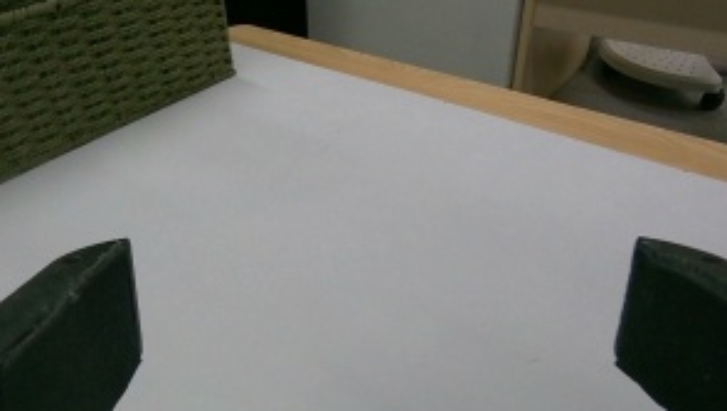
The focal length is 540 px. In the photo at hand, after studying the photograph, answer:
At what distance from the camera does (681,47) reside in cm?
132.5

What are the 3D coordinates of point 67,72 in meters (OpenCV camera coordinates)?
(-0.245, -0.110, 0.431)

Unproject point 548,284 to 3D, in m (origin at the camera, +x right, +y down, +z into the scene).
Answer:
(0.106, 0.046, 0.313)

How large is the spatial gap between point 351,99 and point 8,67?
286 millimetres

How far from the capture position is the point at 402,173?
409 mm

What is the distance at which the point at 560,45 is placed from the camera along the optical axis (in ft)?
5.702

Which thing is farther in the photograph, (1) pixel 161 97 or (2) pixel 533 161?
(1) pixel 161 97

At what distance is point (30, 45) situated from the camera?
1.322 ft

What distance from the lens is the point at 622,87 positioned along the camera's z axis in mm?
1880

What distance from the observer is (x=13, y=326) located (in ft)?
0.208

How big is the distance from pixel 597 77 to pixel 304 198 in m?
1.833

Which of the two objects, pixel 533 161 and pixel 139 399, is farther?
pixel 533 161

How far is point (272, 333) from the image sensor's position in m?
0.288

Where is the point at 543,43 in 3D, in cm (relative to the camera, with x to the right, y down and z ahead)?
(52.0, -47.2, 161.0)

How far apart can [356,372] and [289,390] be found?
0.034 meters

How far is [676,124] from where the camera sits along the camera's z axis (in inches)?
65.83

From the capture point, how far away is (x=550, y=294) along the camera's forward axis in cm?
30.7

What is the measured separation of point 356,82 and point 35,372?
504mm

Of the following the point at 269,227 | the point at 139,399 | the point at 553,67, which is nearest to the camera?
the point at 139,399

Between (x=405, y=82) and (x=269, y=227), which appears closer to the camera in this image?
(x=269, y=227)

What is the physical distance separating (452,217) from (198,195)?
0.187 meters

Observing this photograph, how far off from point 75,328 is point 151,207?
1.097 feet

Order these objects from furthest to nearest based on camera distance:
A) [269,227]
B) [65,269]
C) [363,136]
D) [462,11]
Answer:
[462,11]
[363,136]
[269,227]
[65,269]
